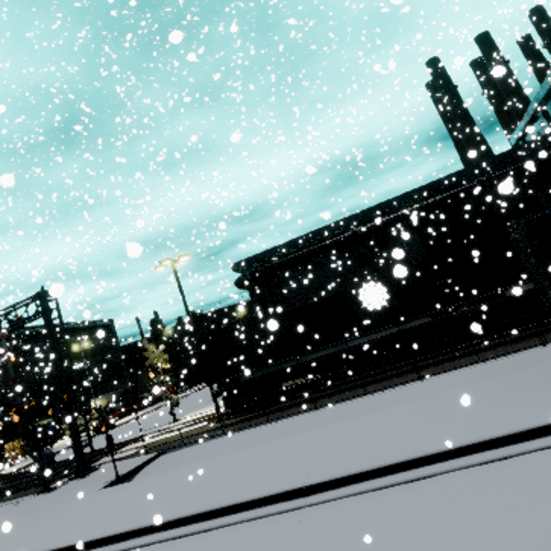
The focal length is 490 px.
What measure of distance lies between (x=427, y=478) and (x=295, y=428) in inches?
350

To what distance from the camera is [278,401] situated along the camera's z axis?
23.9 m

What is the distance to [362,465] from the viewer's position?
418 inches

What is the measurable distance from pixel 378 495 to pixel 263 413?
12.7 metres

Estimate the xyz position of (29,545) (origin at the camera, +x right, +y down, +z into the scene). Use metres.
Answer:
(-6.52, 7.02, 12.76)

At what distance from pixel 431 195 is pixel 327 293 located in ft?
38.9

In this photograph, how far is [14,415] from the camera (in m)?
21.6

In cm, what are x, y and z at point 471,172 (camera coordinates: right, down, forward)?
(1496, -830, 3987)

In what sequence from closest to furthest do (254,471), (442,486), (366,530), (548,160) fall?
(366,530), (442,486), (254,471), (548,160)

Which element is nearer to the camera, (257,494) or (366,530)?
(366,530)

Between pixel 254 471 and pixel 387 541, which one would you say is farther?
pixel 254 471

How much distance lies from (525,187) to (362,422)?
3176 centimetres

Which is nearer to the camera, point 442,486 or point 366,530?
point 366,530

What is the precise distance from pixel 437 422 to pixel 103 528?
834 cm

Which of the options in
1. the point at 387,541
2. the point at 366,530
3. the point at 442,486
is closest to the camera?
the point at 387,541

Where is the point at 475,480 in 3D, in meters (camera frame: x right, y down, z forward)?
(3.18, 3.30, 8.97)

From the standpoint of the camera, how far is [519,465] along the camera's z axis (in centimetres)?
904

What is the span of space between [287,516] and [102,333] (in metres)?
5.04

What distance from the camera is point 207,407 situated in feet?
119

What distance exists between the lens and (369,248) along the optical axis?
1674 inches

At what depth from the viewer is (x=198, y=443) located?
71.4ft

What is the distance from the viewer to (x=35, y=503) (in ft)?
62.8

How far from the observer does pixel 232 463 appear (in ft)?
48.5
